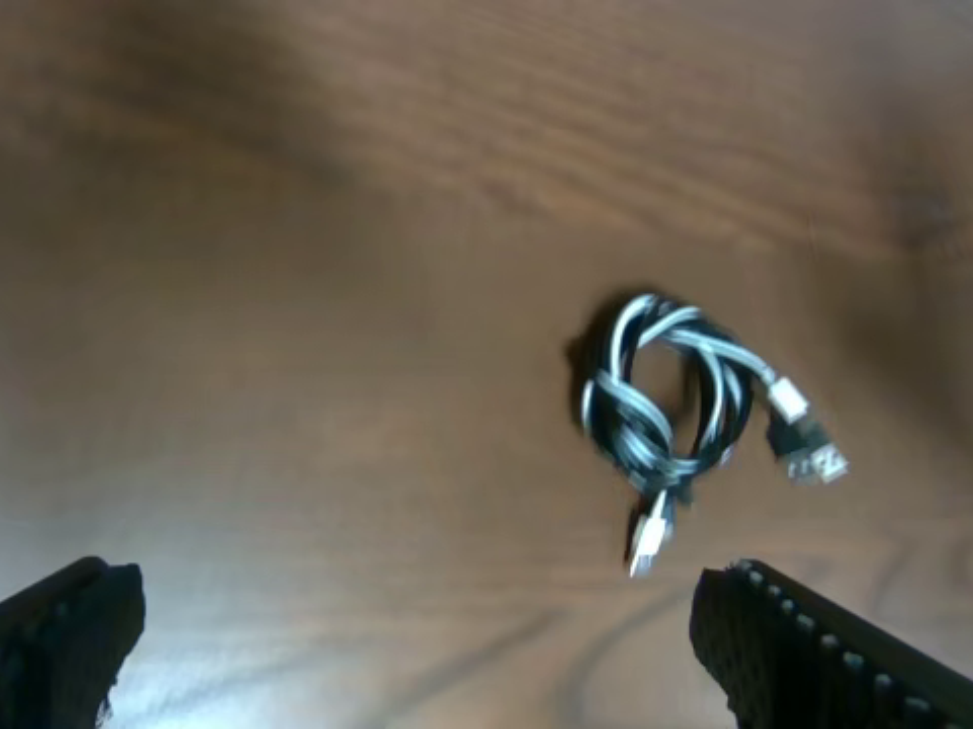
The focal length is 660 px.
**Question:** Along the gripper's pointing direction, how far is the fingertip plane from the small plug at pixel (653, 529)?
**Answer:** 18.2cm

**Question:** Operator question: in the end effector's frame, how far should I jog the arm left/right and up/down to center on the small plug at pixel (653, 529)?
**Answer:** right by 11.3cm and down by 14.1cm

